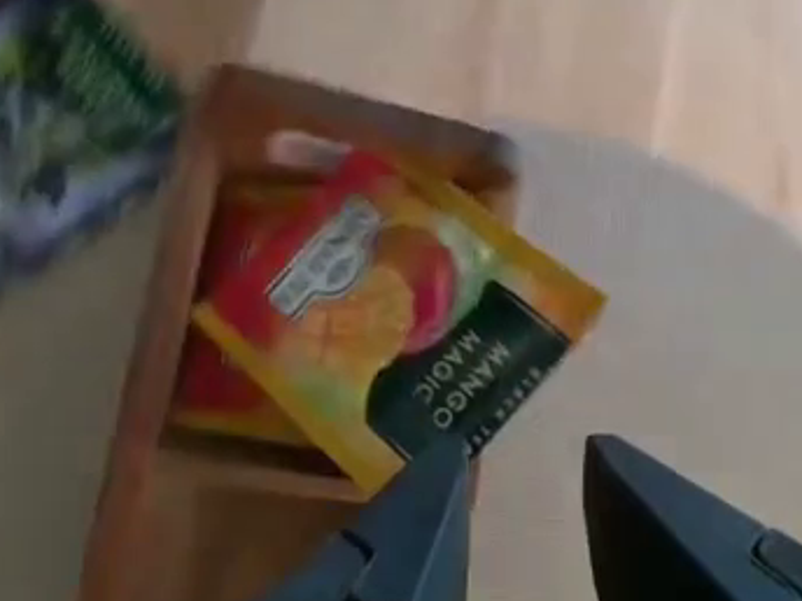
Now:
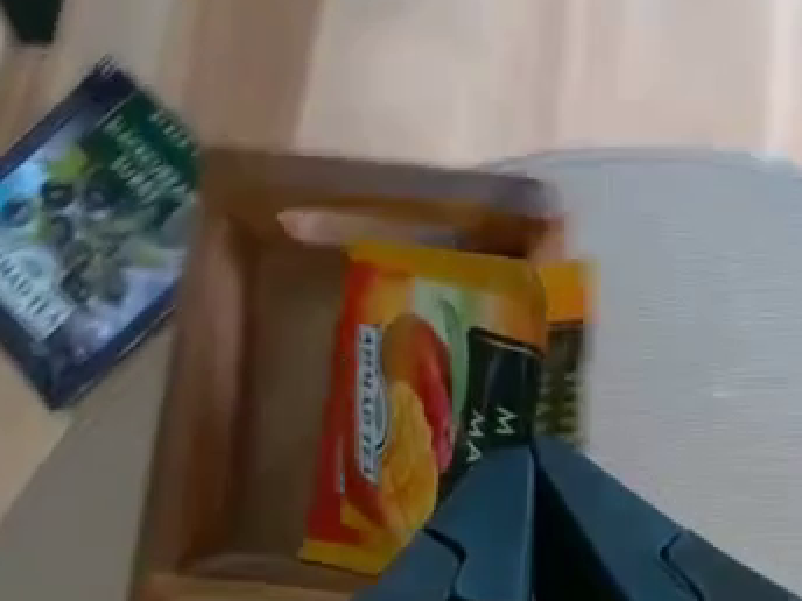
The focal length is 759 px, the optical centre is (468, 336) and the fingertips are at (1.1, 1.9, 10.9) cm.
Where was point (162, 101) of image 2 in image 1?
[111, 6]
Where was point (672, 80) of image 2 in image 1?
[582, 73]
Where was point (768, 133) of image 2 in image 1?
[654, 132]
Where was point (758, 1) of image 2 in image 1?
[655, 18]
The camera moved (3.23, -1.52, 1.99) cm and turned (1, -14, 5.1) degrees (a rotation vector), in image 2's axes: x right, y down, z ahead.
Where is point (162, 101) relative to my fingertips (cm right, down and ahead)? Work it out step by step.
In image 1: (111, 6)
Lens distortion: small
Corrected for the turn = (111, 6) rotated by (-1, 14, -5.1) degrees = (295, 70)
Shift in x = 295 − 162 = 133 px
Pixels from centre = 295 − 468 = -173 px
Depth = (focal length × move right − pixels from centre × move ahead) / shift = (759 × 3.23 − (-173) × 1.99) / 133 = (2451.57 − (-344.27)) / 133 = 2795.84 / 133 = 21.0 cm
Right of the camera ≈ -8.6 cm
Down from the camera ≈ -6.6 cm
Offset = (right, down, depth) − fingertips = (-8.6, -6.6, 21.0) − (1.1, 1.9, 10.9) = (-9.7, -8.5, 10.1) cm
Between the fingers? no
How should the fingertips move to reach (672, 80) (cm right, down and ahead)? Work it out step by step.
In image 1: (582, 73)
Lens distortion: small
Corrected for the turn = (582, 73) rotated by (-1, 14, -5.1) degrees = (756, 53)
Shift in x = 756 − 672 = 84 px
Pixels from centre = 756 − 468 = 288 px
Depth = (focal length × move right − pixels from centre × move ahead) / shift = (759 × 3.23 − 288 × 1.99) / 84 = (2451.57 − 573.12) / 84 = 1878.45 / 84 = 22.4 cm
Right of the camera = (x − centre x) × depth / focal length = (672 − 468) × 22.4 / 759 = 6.0 cm
Down from the camera = (y − centre y) × depth / focal length = (80 − 336) × 22.4 / 759 = -7.6 cm
Offset = (right, down, depth) − fingertips = (6.0, -7.6, 22.4) − (1.1, 1.9, 10.9) = (4.9, -9.5, 11.5) cm
Between the fingers? no
